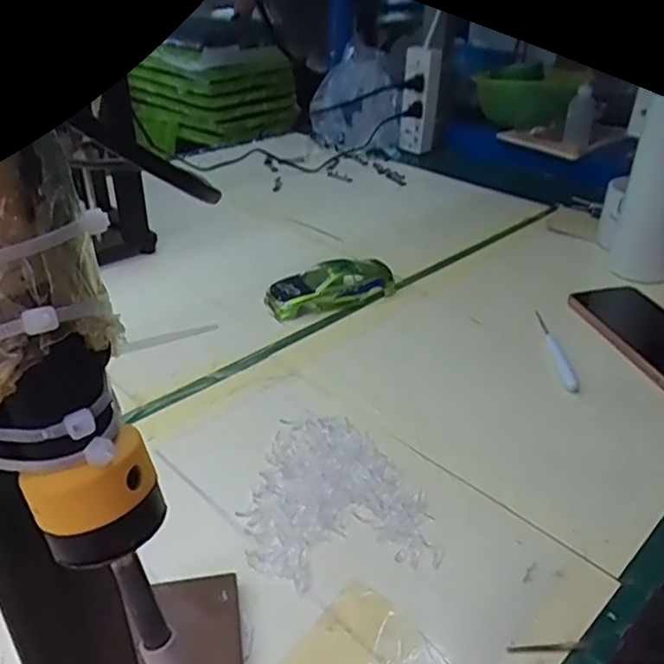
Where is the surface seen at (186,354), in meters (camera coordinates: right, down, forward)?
(-0.128, 0.020, 0.562)

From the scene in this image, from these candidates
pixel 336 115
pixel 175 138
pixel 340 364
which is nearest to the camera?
pixel 340 364

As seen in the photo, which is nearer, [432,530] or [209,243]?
[432,530]

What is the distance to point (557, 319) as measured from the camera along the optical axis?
0.608 metres

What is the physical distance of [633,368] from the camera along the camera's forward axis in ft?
1.805

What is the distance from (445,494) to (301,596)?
120 mm

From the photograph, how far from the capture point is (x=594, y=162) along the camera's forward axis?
2.478 feet

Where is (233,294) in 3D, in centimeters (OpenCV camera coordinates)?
(-10.2, -3.9, 66.3)

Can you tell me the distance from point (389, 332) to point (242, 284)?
7.03 inches

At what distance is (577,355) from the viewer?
579 millimetres

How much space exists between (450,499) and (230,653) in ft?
0.561

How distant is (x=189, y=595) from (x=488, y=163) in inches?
33.05

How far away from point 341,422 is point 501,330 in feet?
0.661

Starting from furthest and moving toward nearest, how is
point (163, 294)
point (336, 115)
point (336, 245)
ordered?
point (336, 115) > point (336, 245) > point (163, 294)

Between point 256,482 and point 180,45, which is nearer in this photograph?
point 256,482

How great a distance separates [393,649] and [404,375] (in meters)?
0.249

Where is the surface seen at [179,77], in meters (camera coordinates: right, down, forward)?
(-0.473, -0.790, 1.991)

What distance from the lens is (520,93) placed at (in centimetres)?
92.0

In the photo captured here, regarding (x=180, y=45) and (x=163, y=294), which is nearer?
(x=163, y=294)

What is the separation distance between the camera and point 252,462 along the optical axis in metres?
0.452

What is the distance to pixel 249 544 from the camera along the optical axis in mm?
391

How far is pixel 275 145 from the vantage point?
3.559 ft

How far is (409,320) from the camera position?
0.611 m
